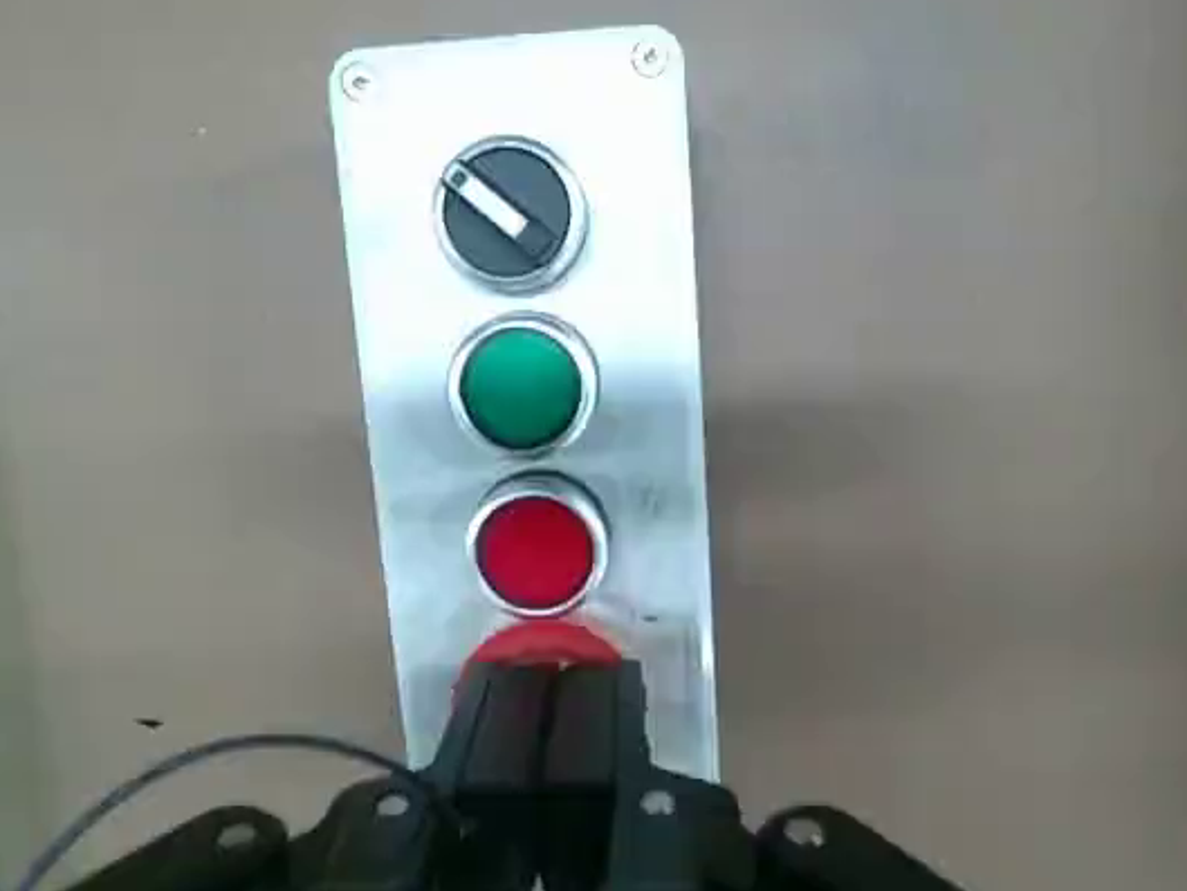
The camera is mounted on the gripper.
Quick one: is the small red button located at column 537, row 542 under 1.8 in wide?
yes
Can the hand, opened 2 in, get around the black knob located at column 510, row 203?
yes
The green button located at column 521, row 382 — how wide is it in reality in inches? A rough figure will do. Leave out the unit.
1
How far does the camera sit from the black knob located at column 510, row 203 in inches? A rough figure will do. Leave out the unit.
6
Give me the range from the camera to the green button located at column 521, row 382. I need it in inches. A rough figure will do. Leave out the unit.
7
